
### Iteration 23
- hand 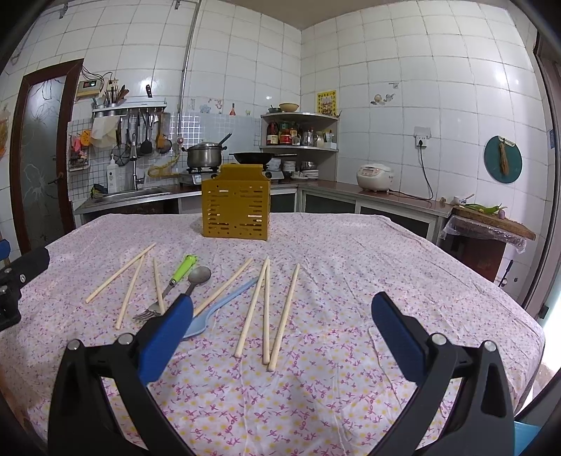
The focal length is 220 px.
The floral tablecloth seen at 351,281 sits 32.2 centimeters from the camera.

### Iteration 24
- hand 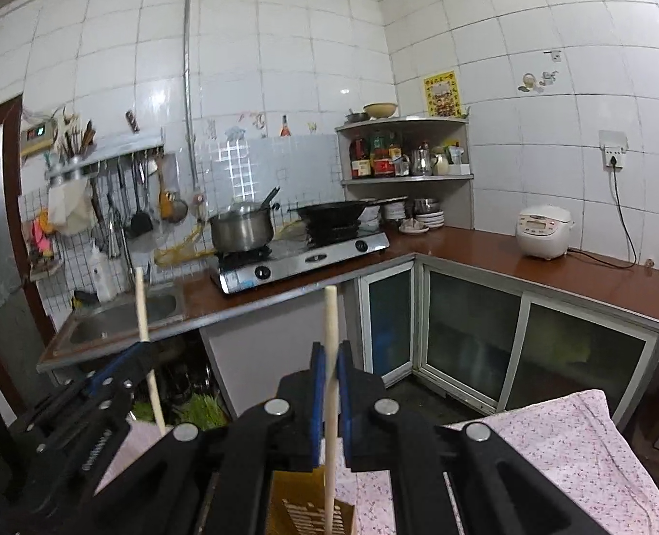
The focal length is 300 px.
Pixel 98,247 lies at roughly 103.5 centimeters from the camera.

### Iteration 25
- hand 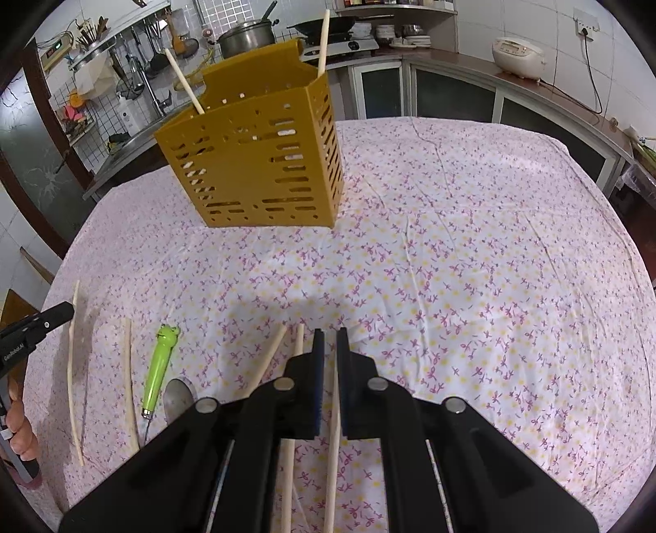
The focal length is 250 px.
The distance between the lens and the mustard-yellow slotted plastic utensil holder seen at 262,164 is 18.7 centimeters.
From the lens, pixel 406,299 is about 17.9 centimeters away.

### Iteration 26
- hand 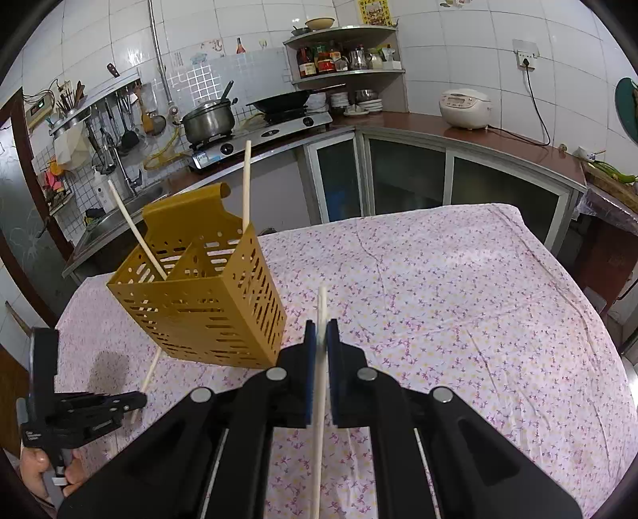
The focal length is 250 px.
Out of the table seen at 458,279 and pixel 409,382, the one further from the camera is the table seen at 458,279.
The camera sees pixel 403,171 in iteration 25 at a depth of 26.4 centimeters.
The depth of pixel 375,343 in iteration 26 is 23.6 centimeters.
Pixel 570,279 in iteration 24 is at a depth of 76.5 centimeters.
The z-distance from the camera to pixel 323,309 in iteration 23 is 25.1 centimeters.
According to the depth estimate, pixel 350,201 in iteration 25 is 24.9 centimeters from the camera.
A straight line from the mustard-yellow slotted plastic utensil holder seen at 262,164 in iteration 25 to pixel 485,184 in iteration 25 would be 23.8 centimeters long.
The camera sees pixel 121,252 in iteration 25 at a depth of 27.5 centimeters.
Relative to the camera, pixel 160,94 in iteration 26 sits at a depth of 89.2 centimeters.
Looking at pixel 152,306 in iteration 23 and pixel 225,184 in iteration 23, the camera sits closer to pixel 152,306 in iteration 23.
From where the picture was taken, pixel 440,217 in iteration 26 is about 37.6 centimeters away.
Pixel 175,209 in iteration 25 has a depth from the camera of 30.0 centimeters.
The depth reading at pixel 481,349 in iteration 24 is 109.9 centimeters.
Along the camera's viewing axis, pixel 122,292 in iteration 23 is 24.3 centimeters out.
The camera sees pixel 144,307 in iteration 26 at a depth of 18.6 centimeters.
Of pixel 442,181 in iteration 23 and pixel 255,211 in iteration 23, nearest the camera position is pixel 255,211 in iteration 23.
